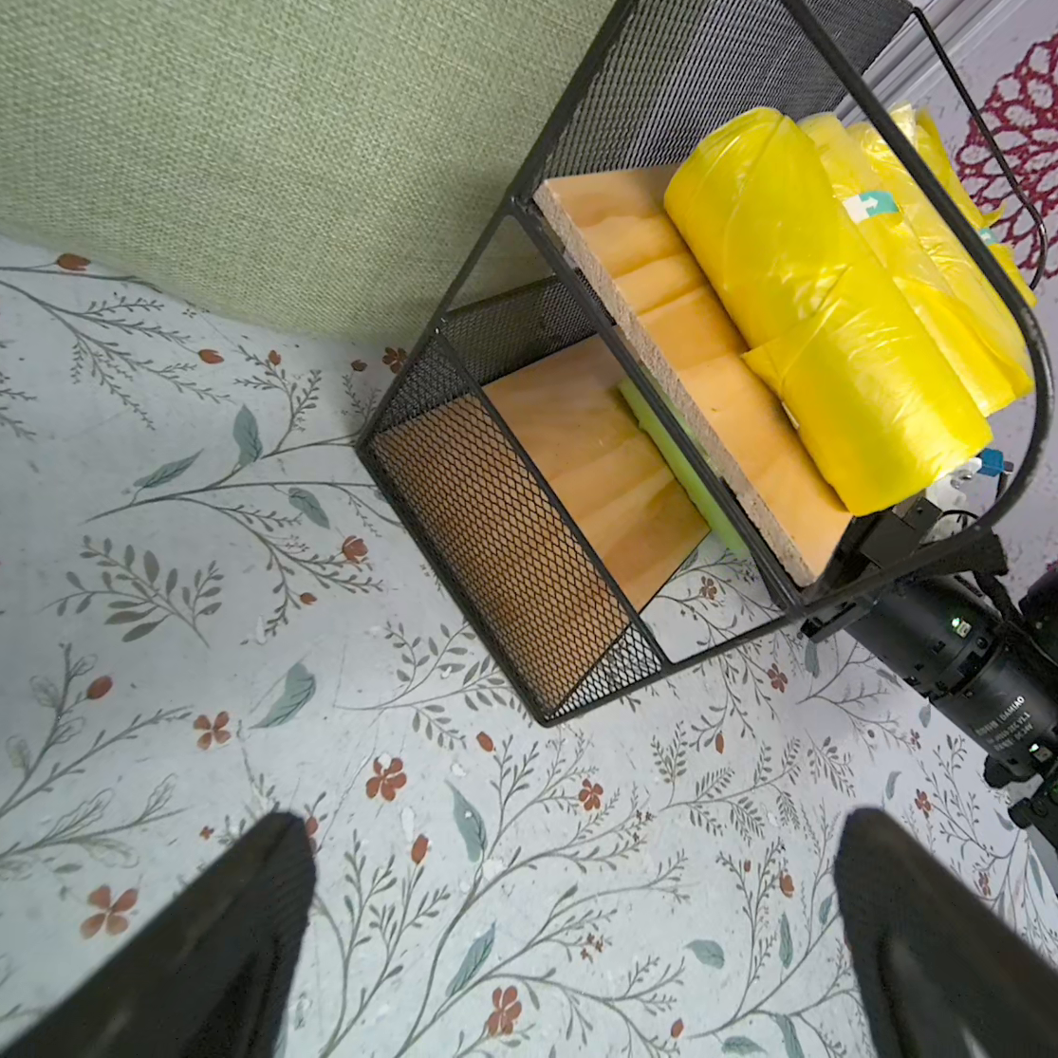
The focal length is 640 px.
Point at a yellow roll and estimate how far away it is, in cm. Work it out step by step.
Location: (846, 356)
Edges: (706, 137), (926, 486)
Size in pixels = √((926 - 706)² + (486 - 137)²) = 413 px
Actual size ≈ 12.9 cm
Distance from the camera = focal length × actual size / size in pixels = 640 × 12.9 / 413 = 20.0 cm
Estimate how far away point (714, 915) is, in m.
0.324
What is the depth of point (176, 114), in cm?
19.2
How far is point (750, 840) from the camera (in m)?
0.356
